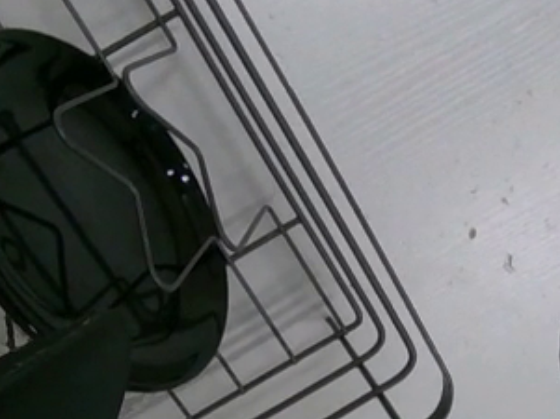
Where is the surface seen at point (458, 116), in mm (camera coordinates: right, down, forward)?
(92, -48, 368)

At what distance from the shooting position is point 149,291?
303 millimetres

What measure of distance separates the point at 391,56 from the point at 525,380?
0.643 feet

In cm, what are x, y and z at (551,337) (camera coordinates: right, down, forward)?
(15.4, 7.2, 39.4)

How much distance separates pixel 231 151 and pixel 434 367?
16.1cm

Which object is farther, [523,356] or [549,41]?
[523,356]

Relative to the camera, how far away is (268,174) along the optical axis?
14.56 inches

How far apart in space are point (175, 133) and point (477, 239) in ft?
0.54

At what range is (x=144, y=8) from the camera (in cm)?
35.3

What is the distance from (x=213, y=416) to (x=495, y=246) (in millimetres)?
177

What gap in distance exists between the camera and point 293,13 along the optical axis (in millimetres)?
356

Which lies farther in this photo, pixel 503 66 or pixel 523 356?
pixel 523 356

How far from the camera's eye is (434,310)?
0.39 meters

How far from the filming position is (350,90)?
1.193ft

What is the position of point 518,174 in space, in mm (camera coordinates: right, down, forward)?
(126, -19, 376)

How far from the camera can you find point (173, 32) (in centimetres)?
35.5

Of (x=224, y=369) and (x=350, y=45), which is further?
(x=224, y=369)

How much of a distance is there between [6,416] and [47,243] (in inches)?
6.56

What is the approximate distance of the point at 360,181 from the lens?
0.37m

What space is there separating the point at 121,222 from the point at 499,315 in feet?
0.69

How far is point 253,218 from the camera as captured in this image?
37.3cm
